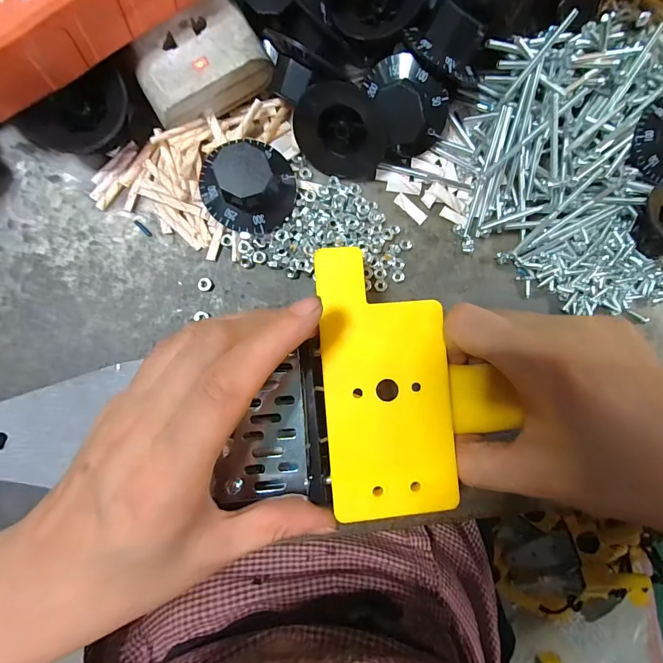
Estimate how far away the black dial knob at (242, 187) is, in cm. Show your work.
Edge pixels: (198, 185), (297, 185)
Actual size ≈ 5.1 cm
Size in the image = 297 - 198 = 99 px
Focal length ≈ 380 px
Distance from the camera = focal length · actual size / size in the image = 380 · 5.1 / 99 = 19.6 cm
